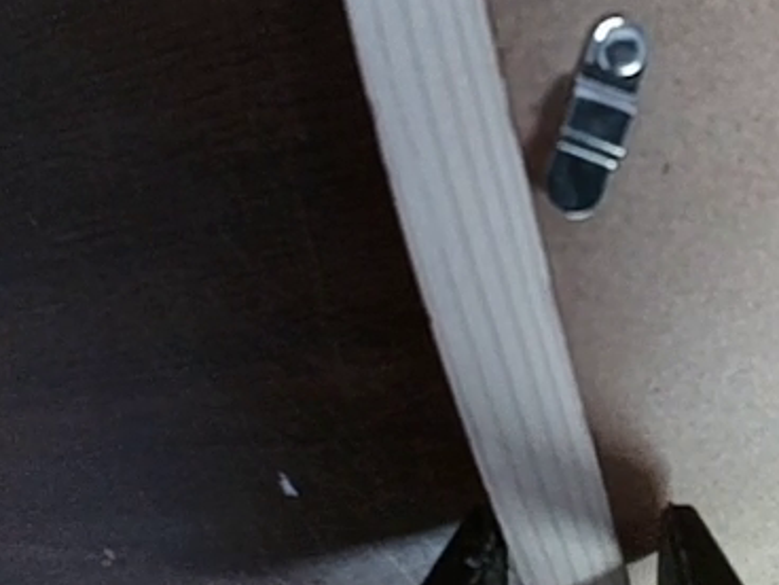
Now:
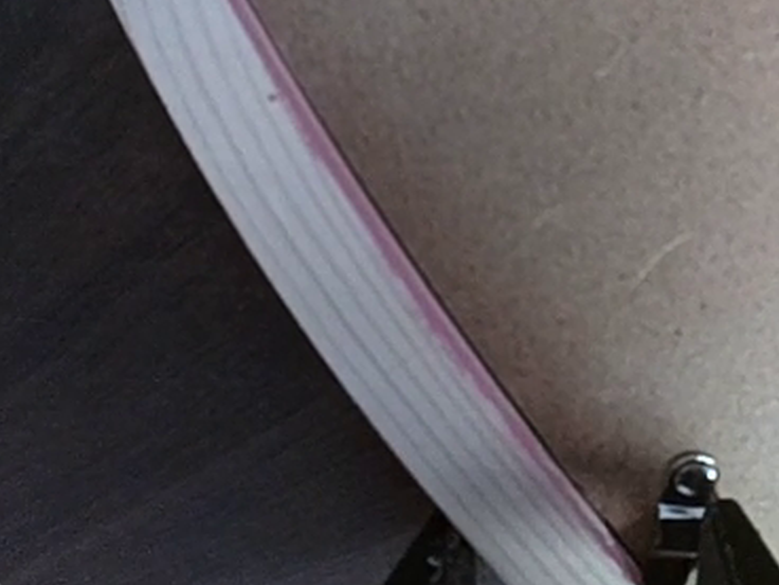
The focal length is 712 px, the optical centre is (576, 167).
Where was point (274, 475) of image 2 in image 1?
[24, 7]
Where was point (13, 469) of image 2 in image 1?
out of view
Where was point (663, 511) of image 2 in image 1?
moved
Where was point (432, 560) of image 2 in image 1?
on the gripper
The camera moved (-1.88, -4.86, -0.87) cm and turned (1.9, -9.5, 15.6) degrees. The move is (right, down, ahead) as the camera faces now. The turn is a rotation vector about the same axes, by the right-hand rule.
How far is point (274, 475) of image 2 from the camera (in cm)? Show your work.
In image 1: (24, 7)
Lens distortion: too large to triangulate
Depth: about 9.9 cm
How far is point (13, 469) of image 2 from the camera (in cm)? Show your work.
In image 1: out of view, so can't triangulate
Depth: about 9.5 cm
